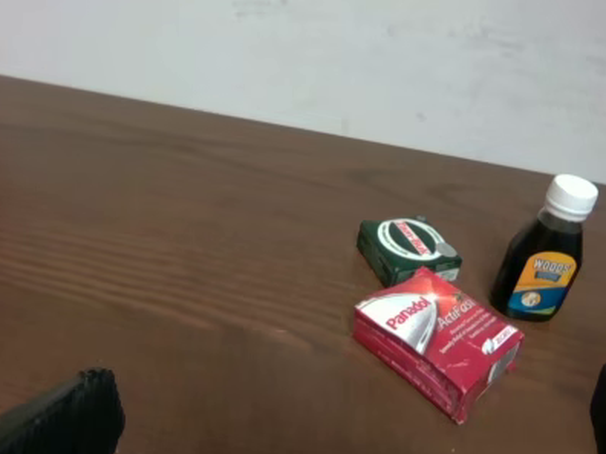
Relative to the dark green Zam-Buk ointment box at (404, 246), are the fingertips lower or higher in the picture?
Lower

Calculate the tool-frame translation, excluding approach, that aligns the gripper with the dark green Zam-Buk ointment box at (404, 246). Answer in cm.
Right by 4.6 cm; down by 12.1 cm

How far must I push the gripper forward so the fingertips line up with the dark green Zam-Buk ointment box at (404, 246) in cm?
26.7 cm

